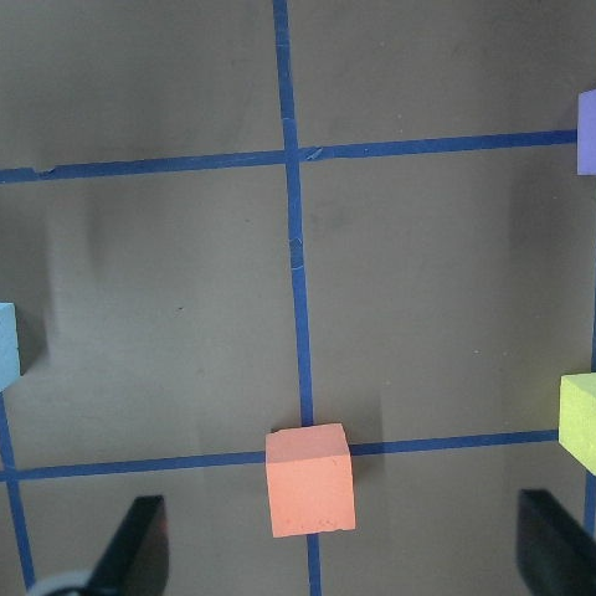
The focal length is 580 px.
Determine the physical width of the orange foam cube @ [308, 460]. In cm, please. 5.9 cm
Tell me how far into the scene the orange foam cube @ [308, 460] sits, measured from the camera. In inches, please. 16.1 in
